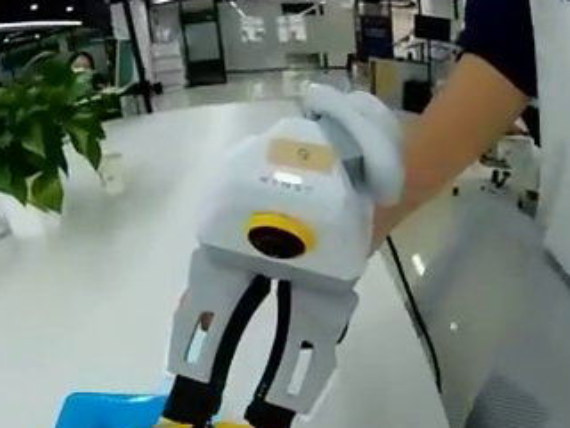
Query: The spot at (148, 181) vs the spot at (70, 362): is the first one nearer the camera? Answer in JSON.
Result: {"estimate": false}
Query: Work out which of the spot at (27, 373) and the spot at (182, 311) is closer to the camera. Answer in JSON.
Result: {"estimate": "spot at (182, 311)"}
Query: I'm trying to figure out how much farther back the spot at (136, 74) is than the spot at (187, 364). Any idea in centimetres? Answer in JSON.
Result: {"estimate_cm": 148.0}
